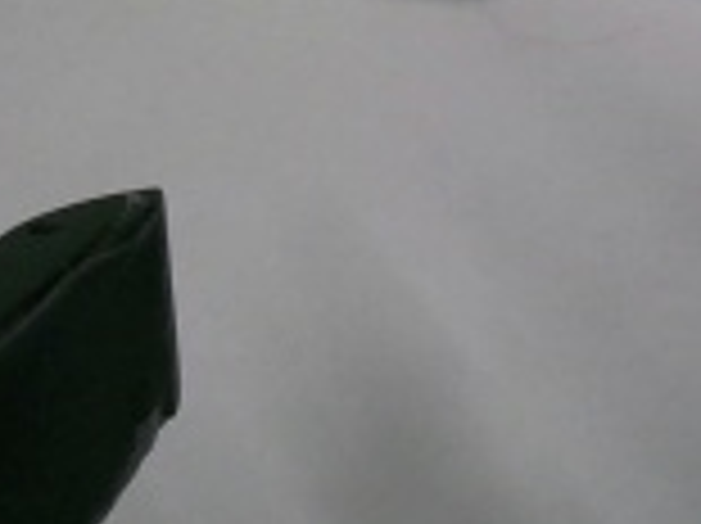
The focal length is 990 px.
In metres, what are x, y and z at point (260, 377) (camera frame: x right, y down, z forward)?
(-0.011, 0.015, 0.141)

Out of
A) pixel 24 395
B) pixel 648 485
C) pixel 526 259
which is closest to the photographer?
pixel 24 395

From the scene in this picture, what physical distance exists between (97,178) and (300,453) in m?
0.064

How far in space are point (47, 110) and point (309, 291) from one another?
67 mm

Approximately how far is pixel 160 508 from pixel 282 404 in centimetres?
1.9

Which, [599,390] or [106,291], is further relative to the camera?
[599,390]

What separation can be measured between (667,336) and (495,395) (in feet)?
0.078

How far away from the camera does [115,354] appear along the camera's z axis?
0.078 metres

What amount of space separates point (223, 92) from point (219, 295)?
4.1 centimetres

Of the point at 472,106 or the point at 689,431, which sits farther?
the point at 472,106

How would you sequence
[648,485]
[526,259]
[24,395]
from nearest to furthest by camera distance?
[24,395], [648,485], [526,259]

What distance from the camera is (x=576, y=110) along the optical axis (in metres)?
0.149

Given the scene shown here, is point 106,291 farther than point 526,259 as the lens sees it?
No

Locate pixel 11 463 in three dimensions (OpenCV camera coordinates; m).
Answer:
(-0.021, 0.012, 0.068)

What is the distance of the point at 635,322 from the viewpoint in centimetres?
12.8

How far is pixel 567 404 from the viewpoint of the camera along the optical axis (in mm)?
125

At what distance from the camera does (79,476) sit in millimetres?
76

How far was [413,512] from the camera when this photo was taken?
0.408ft

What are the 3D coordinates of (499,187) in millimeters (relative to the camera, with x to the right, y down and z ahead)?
(22, -11, 146)

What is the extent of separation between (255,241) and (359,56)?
0.125 feet

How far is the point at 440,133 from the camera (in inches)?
6.09

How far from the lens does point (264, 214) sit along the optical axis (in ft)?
0.512

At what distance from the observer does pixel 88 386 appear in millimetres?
75
